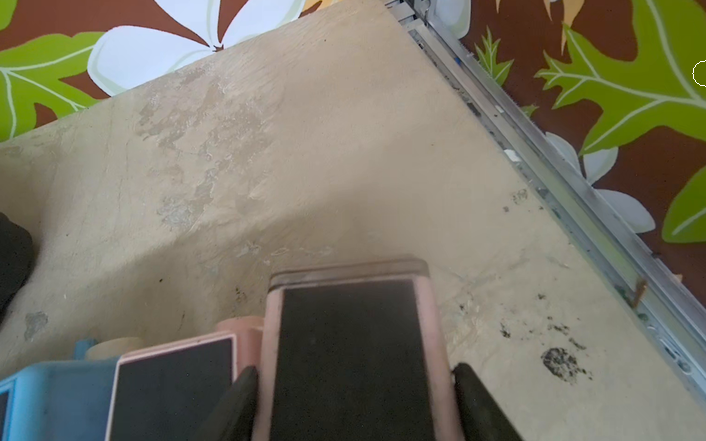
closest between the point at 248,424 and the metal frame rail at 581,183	point at 248,424
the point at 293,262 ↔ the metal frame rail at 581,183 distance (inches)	9.6
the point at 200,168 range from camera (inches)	9.7
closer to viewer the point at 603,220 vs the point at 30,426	point at 30,426
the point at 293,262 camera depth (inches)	8.2
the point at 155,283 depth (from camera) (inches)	8.3
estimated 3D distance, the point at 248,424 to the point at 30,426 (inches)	3.4
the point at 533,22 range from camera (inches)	9.6
